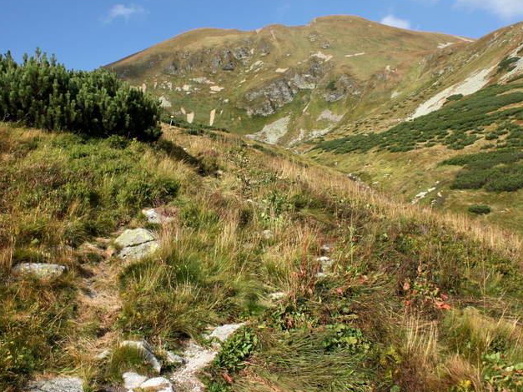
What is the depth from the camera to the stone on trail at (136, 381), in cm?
330.1
